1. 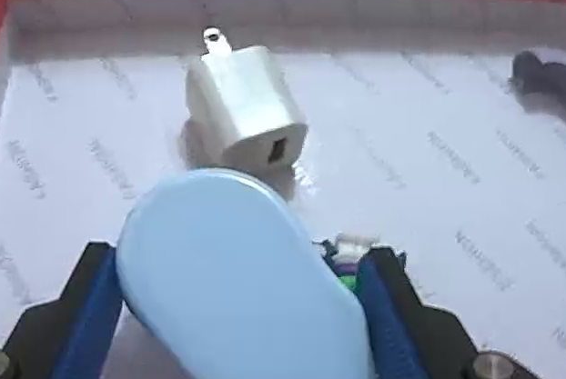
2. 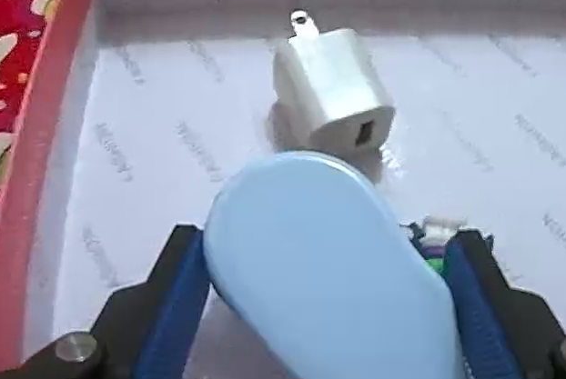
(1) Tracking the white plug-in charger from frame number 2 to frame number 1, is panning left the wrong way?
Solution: no
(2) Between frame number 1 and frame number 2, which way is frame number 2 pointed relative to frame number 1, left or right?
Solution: left
